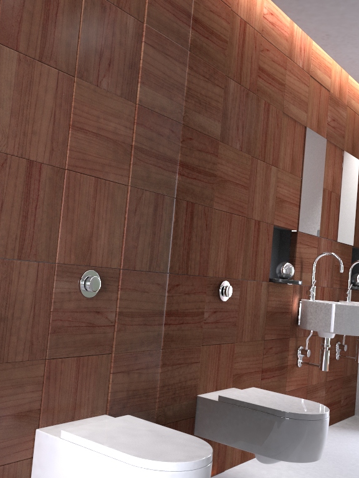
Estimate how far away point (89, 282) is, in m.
1.930
